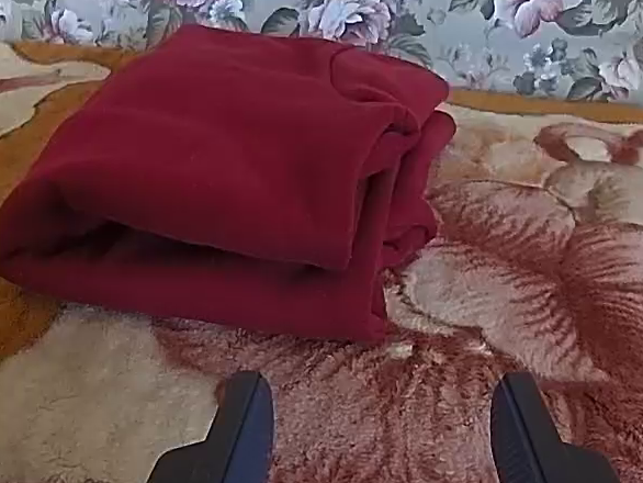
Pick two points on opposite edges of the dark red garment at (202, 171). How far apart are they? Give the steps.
Actual span ≈ 17.3 cm
Opposite edges: (47, 145), (430, 210)
Span in the image = √((430 − 47)² + (210 − 145)²) = 388 px
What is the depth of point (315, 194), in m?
0.261
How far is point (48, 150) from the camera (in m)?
0.272
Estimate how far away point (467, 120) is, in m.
0.482
